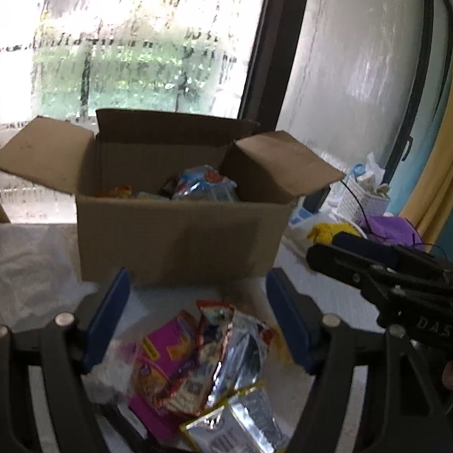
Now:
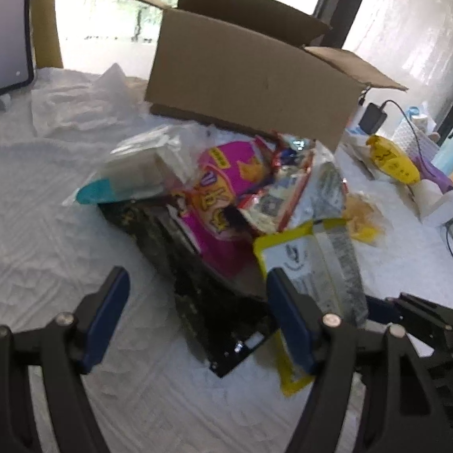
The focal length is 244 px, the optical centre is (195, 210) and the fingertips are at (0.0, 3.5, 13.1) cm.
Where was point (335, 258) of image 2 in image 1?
[249, 416]
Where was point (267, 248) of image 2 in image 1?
[192, 424]
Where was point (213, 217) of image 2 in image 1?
[153, 400]
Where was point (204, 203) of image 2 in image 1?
[145, 390]
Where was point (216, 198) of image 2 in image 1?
[153, 385]
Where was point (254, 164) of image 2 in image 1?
[182, 343]
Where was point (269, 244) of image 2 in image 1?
[193, 421]
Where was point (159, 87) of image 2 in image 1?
[91, 270]
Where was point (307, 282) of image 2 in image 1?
[225, 438]
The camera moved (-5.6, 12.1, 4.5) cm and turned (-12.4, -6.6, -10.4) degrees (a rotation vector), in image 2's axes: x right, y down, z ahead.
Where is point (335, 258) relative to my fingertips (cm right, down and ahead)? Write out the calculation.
Match in image 1: (249, 416)
Lens distortion: too large to triangulate
Depth ≈ 13.8 cm
Right of the camera ≈ 9.2 cm
Down from the camera ≈ 3.1 cm
Offset = (right, down, depth) - fingertips = (9.2, 3.1, 13.8) - (0.0, 3.5, 13.1) = (9.2, -0.4, 0.7) cm
Between the fingers? no
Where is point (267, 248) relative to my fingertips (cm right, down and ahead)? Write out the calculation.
Match in image 1: (192, 424)
Lens distortion: too large to triangulate
Depth ≈ 13.1 cm
Right of the camera ≈ 4.1 cm
Down from the camera ≈ 2.1 cm
Offset = (right, down, depth) - fingertips = (4.1, 2.1, 13.1) - (0.0, 3.5, 13.1) = (4.1, -1.4, 0.0) cm
Between the fingers? maybe
